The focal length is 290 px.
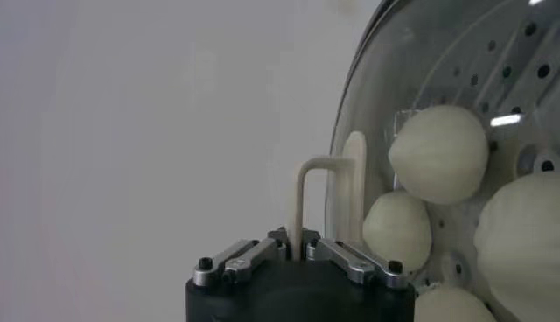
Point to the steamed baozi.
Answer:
(438, 154)

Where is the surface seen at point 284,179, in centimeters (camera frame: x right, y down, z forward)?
(0.6, 3.1, 50.9)

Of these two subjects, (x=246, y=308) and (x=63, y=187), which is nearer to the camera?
(x=246, y=308)

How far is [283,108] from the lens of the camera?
20.09 inches

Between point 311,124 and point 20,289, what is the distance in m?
0.569

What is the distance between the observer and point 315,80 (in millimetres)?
515

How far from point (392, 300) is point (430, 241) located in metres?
0.149

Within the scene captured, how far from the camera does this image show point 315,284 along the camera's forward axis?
150 mm

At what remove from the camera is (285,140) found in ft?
1.673

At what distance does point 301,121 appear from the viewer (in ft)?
1.679

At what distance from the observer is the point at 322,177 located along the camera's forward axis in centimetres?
52.3

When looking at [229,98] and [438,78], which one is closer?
[438,78]

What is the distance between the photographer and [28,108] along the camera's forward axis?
1.621 feet

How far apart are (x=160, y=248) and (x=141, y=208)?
7.7 cm

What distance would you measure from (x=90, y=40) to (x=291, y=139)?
38.6cm

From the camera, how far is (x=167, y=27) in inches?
19.43

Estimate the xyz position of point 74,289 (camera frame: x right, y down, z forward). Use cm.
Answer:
(-35.1, 21.5, 48.3)

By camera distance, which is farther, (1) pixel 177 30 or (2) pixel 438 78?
(1) pixel 177 30
